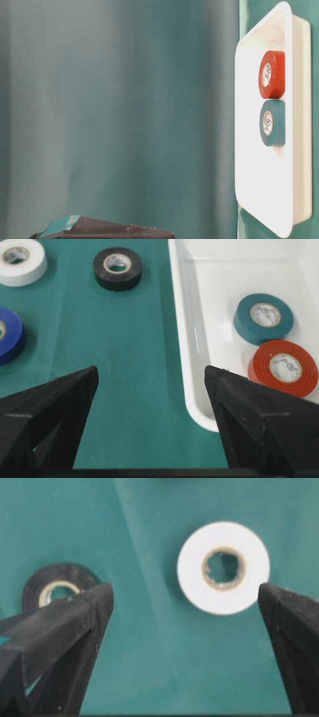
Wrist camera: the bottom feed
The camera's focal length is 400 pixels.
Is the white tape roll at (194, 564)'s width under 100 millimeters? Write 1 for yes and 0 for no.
1

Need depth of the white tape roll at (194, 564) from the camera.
338 millimeters

